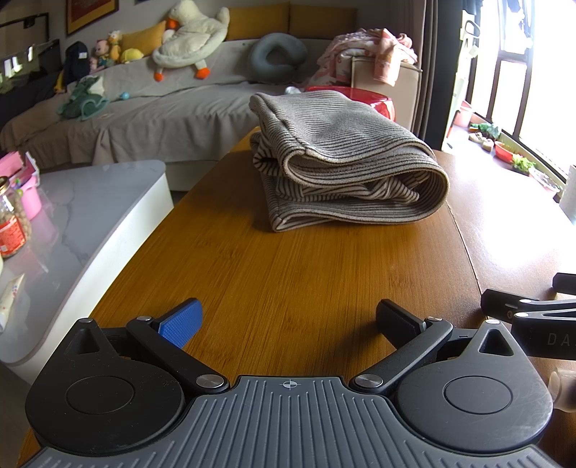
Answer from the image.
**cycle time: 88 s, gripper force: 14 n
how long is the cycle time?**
the cycle time is 88 seconds.

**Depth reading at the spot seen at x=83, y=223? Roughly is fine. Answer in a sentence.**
I'd estimate 41 centimeters.

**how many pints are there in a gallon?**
there are 8 pints in a gallon.

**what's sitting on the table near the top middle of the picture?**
a folded striped garment

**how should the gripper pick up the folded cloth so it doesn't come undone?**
grip all the layers together and lift slowly

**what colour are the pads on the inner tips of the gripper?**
blue

